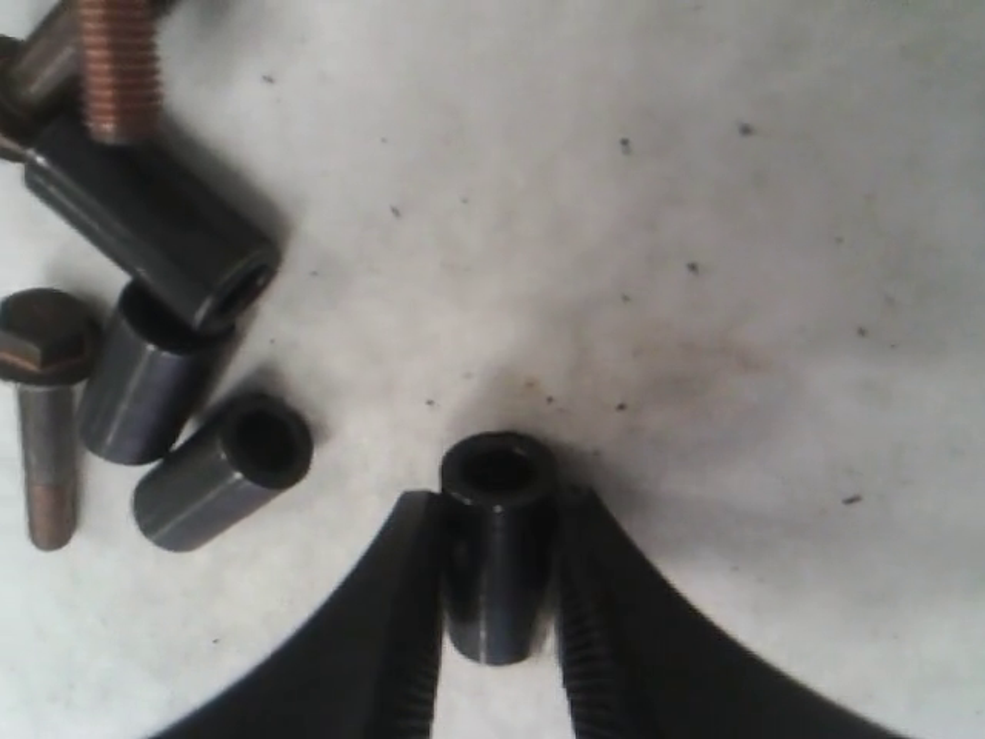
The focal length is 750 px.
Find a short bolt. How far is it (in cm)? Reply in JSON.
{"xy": [46, 414], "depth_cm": 14.8}
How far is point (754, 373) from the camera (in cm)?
10.1
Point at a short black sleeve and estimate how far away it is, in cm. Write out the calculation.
Position in the image: (496, 593)
Edges: (498, 431), (498, 665)
Size in pixels = 665 - 431 = 234 px
True size ~ 3.7 cm
Distance from the camera = focal length * true size / size in pixels = 750 * 3.7 / 234 = 11.9 cm
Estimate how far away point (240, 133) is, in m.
0.113
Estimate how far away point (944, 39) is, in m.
0.077
